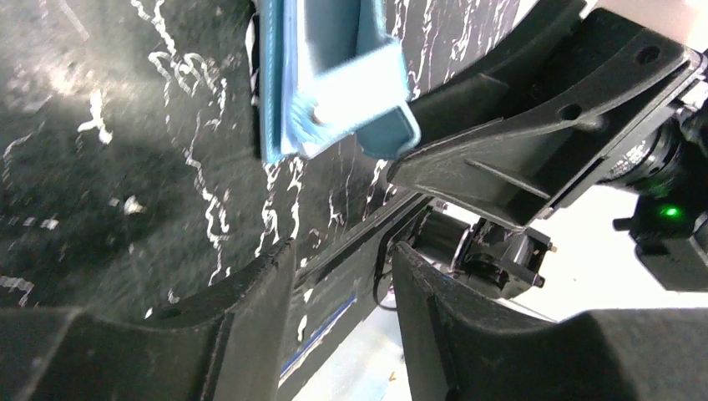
What distance along the pointing axis separates the jaws from the wallet near (335,93)?
3.6 cm.
How far left or right should I steer the arm to line up with the wallet near (335,93)?
Left 0.2 cm.
